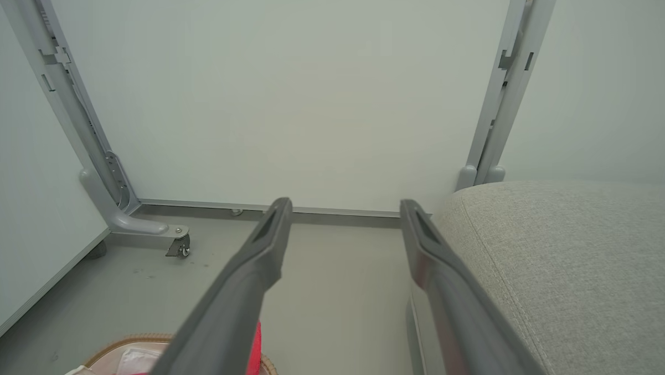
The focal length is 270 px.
Q1. Tell me how far into the scene pixel x=331, y=54 sits, measured from the camera.
A1. 57.3 cm

Q2. What's the camera's distance to pixel x=629, y=154?
A2. 61.5 cm

Q3. Which is more close to camera, pixel x=455, y=295 or pixel x=192, y=100?
A3. pixel x=455, y=295

Q4. Find the depth of pixel x=55, y=1.
A4. 54.3 cm

Q5. How far is pixel x=594, y=156 from where the picture was taken?
A5. 63.0 cm

Q6. Based on this photo, what's the distance between pixel x=572, y=141 and pixel x=629, y=154?
A6. 15.5 cm

Q7. Please report the distance between the lens and pixel x=572, y=141.
A7. 61.8 cm

Q8. For the log: distance between pixel x=192, y=100 and pixel x=594, y=156?
A8. 99.0 cm

